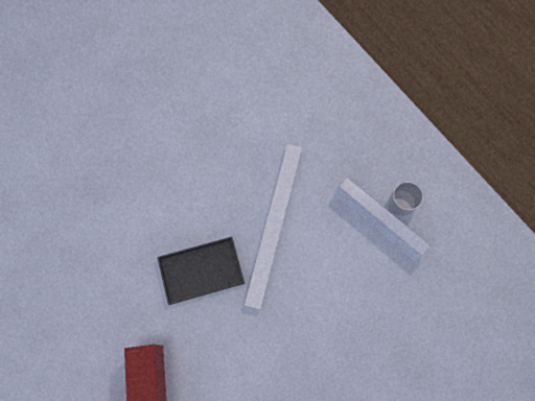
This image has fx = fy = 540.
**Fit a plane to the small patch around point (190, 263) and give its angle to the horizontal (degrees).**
0

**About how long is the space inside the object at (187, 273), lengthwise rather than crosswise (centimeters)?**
8

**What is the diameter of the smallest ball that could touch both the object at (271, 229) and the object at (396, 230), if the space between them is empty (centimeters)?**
5

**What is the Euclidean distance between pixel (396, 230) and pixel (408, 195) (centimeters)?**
6

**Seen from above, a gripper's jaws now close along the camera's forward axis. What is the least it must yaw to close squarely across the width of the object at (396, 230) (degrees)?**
42

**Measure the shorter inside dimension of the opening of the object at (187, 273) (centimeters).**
5

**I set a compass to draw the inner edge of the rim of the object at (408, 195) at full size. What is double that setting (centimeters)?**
3

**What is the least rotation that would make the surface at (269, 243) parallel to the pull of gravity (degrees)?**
90

